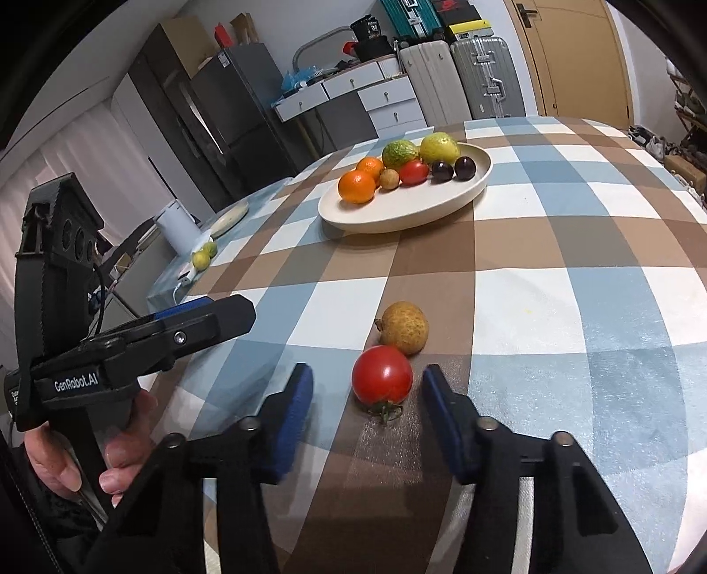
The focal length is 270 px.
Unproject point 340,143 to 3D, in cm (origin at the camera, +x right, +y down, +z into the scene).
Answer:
(-21.6, -139.5, 202.6)

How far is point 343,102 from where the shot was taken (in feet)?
5.604

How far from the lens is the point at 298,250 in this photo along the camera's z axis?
28.5cm

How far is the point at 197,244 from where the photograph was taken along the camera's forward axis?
29.50 inches

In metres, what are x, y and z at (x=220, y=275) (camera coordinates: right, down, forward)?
(-0.204, -0.042, 0.339)

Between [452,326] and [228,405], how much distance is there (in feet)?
0.541

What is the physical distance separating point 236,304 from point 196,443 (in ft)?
0.213

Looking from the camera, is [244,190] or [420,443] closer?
[420,443]

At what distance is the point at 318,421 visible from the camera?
140mm

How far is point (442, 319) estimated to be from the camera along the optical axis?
0.507ft

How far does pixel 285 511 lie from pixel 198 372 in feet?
0.532

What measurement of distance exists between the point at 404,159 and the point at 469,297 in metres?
0.206

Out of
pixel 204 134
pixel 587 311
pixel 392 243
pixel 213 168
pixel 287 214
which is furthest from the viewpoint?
pixel 213 168

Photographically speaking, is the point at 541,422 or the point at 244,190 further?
the point at 244,190

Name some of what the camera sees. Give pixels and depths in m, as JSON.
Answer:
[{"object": "woven checked tablecloth", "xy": [551, 247], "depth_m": 0.155}]

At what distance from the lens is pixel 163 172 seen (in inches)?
85.04

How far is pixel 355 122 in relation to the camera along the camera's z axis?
1.836m

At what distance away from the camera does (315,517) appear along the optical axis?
10.2 cm
